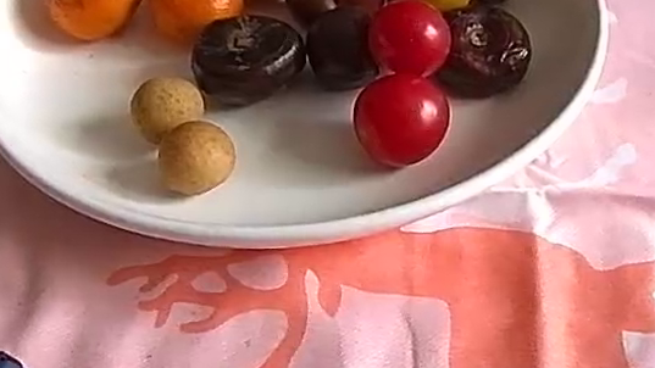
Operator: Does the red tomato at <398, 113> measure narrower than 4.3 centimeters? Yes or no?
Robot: yes
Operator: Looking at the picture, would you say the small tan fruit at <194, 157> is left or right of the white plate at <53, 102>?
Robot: right
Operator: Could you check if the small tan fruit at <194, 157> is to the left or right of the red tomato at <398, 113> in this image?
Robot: left
